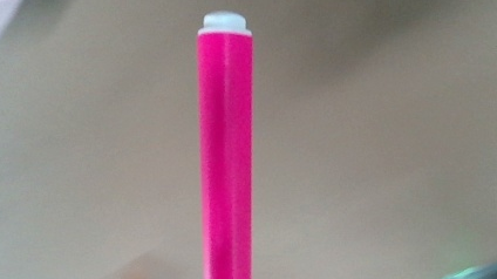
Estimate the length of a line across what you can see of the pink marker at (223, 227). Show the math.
True span ≈ 1.3 cm
Opposite edges: (203, 227), (251, 227)
Span in the image = 251 - 203 = 48 px
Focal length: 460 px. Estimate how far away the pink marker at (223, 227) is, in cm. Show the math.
Distance = focal length · true span / span in the image = 460 · 1.3 / 48 = 12.5 cm
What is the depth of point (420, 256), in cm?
51.7
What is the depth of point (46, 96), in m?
0.335
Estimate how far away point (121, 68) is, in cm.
31.0
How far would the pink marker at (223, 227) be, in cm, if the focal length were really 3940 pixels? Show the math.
Distance = focal length · true span / span in the image = 3940 · 1.3 / 48 = 106.7 cm
